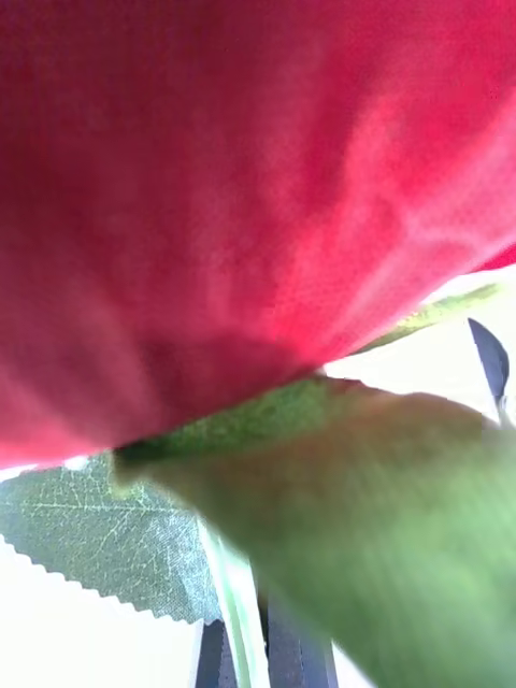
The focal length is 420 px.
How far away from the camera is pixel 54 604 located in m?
0.213

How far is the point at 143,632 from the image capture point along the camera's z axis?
22.7 centimetres

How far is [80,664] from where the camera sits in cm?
21.1

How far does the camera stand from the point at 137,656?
222 mm

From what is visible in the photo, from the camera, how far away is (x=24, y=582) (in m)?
0.210
